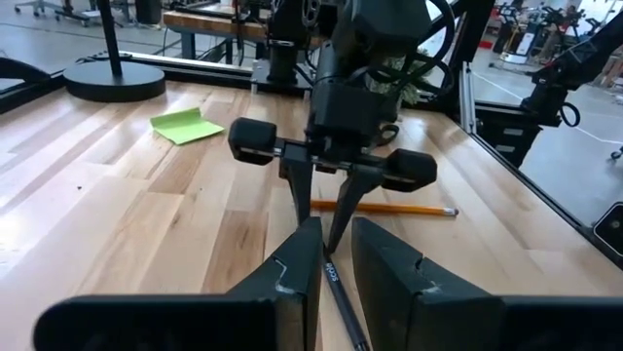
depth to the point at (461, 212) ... 376 mm
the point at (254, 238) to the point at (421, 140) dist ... 372 mm
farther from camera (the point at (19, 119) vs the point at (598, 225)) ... The point at (19, 119)
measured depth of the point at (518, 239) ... 347 mm
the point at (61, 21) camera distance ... 4345 mm
